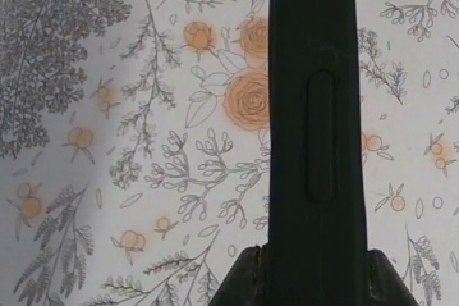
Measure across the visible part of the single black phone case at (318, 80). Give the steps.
Physical size ≈ 1.2 cm
Edge pixels: (270, 80), (358, 80)
Size in the image = 358 − 270 = 88 px
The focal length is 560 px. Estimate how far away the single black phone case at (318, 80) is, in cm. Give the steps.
Depth = focal length × physical size / size in the image = 560 × 1.2 / 88 = 7.6 cm
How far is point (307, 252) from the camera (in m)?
0.069
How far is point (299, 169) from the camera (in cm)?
7.2
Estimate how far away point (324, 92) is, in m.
0.075
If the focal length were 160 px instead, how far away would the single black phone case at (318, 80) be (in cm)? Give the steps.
Depth = focal length × physical size / size in the image = 160 × 1.2 / 88 = 2.2 cm
